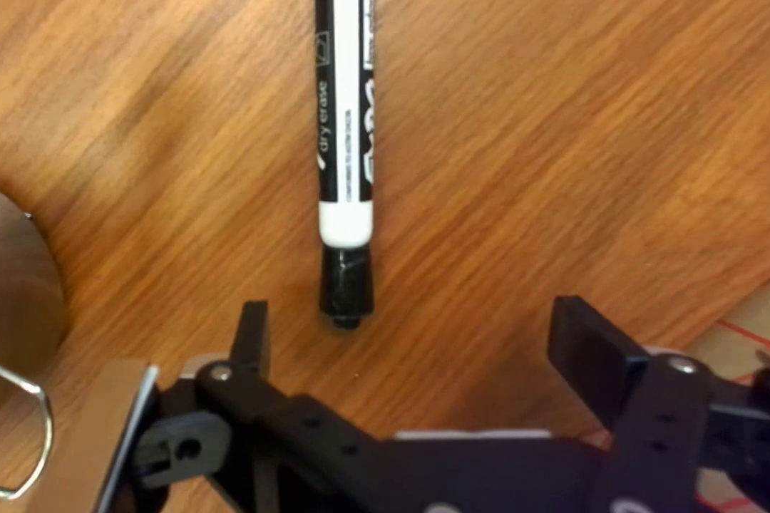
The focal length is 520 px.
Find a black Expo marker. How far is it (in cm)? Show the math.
Pixel: (348, 122)
Opposite edges: (318, 164), (372, 164)
Apparent size = 372 - 318 = 54 px
Physical size ≈ 1.7 cm
Depth = focal length × physical size / apparent size = 520 × 1.7 / 54 = 16.4 cm
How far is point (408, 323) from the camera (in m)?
0.19
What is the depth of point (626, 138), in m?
0.18
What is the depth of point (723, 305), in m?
0.19
